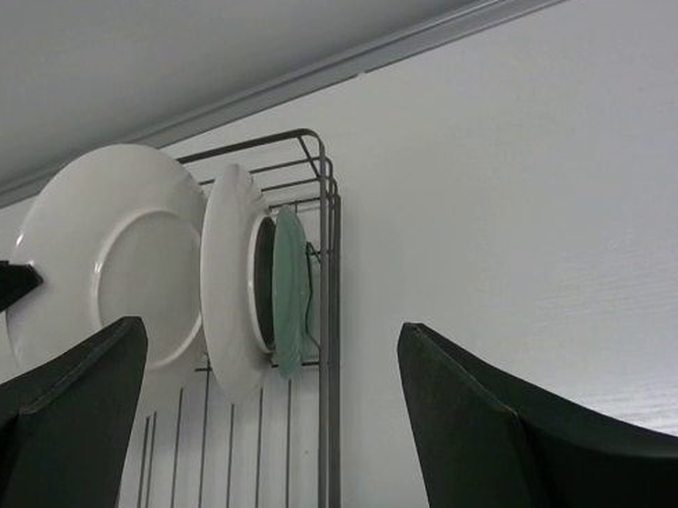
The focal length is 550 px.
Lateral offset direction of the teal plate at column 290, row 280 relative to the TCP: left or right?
right
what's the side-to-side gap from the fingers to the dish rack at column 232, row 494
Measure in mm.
left by 39
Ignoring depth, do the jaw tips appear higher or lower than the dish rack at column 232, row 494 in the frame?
higher
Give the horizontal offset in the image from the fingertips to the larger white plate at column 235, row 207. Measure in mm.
left by 27
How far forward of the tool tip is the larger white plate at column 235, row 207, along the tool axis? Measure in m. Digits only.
0.22
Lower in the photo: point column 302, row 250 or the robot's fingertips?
the robot's fingertips
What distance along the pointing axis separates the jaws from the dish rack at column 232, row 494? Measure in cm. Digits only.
8
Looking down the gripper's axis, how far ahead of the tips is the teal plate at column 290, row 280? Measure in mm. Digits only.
180
